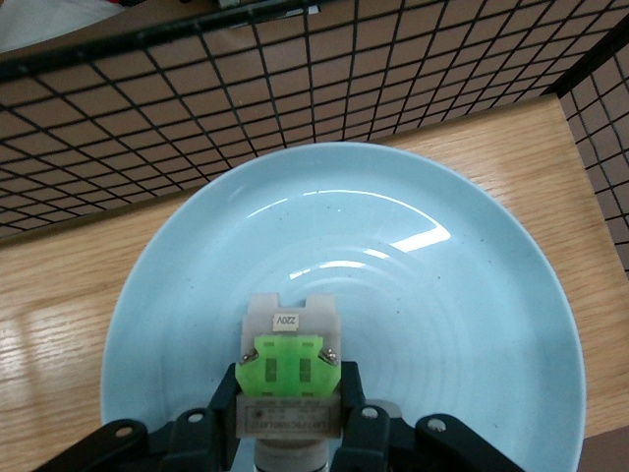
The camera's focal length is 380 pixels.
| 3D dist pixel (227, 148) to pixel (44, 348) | 19.1 cm. |
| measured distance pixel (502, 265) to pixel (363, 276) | 6.0 cm. |
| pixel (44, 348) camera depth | 17.0 cm. |
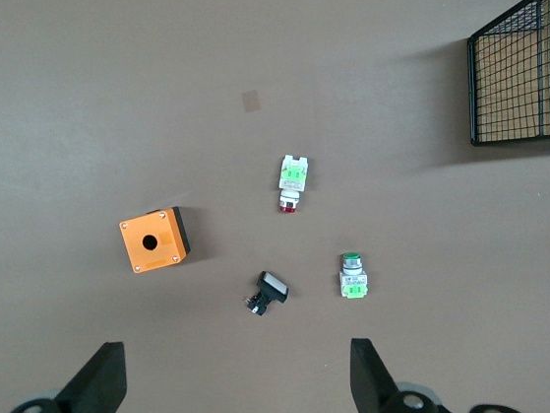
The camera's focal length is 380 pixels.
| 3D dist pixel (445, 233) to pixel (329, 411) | 34.4 cm. |
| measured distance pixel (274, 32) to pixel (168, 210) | 30.1 cm. |
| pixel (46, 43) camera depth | 56.2 cm. |
